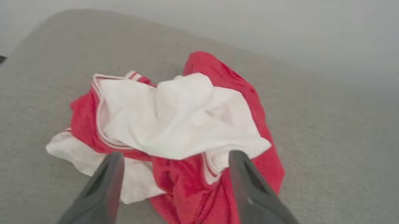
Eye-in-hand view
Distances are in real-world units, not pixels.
Tell me the distance between the spot at [172, 139] and the spot at [95, 223].
12.1 centimetres.

Which lies at the greater depth: the spot at [95, 223] or the spot at [304, 170]?
The spot at [304, 170].

How far is the spot at [17, 97] away from the spot at [131, 100]?
18.6 centimetres.

Say the depth of the spot at [172, 139].
19.2 centimetres.

What's the depth to the spot at [17, 97]?
30.3 centimetres.

Depth check: which is nearer the camera, the spot at [140, 38] or the spot at [131, 100]?
The spot at [131, 100].

Estimate depth: the spot at [155, 126].
19.8 centimetres.

